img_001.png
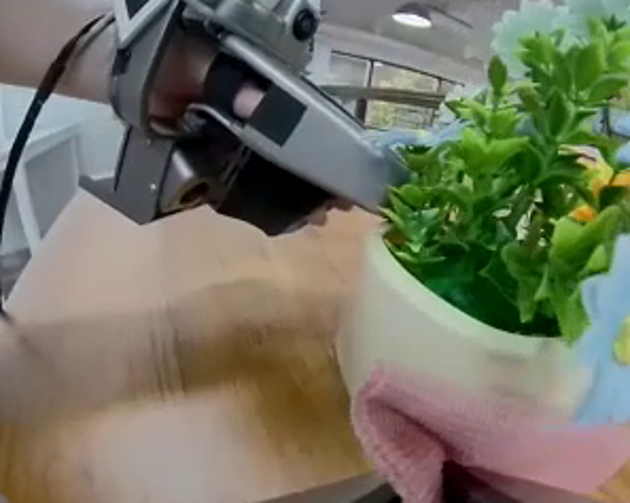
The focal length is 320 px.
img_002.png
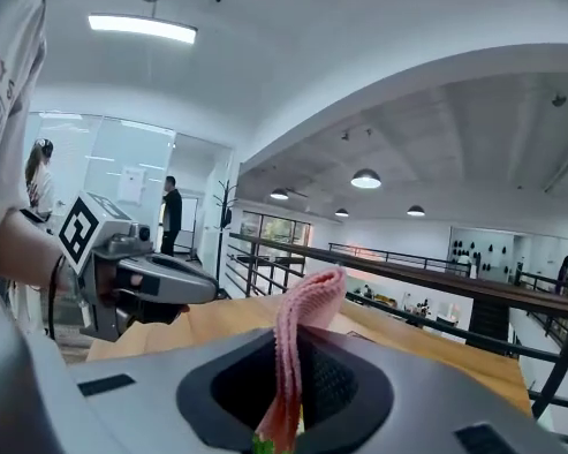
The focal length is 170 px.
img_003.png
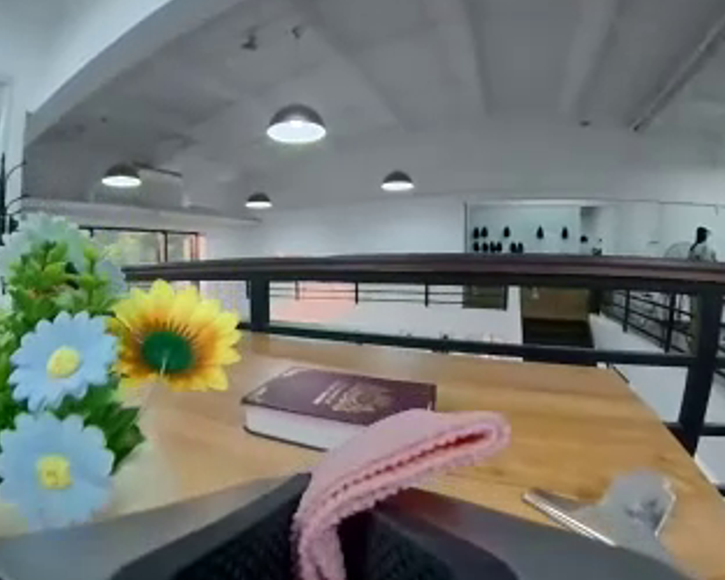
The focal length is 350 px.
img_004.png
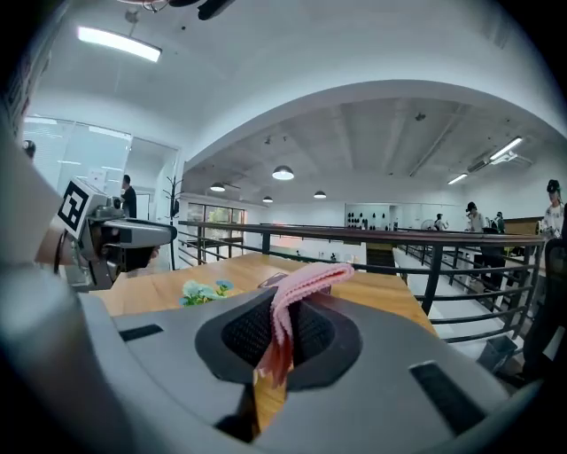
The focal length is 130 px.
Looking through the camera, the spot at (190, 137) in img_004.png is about 201 cm away.
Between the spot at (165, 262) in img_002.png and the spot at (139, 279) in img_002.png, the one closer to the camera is the spot at (139, 279) in img_002.png.
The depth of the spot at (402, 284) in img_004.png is 47 cm.
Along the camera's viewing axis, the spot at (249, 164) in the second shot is 269 cm out.
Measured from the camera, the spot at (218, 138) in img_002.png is 241 cm away.
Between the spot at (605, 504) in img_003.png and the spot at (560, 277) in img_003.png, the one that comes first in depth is the spot at (605, 504) in img_003.png.
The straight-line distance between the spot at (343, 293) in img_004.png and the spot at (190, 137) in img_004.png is 319 cm.
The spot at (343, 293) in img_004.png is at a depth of 45 cm.
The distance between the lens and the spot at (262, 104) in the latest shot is 113 cm.
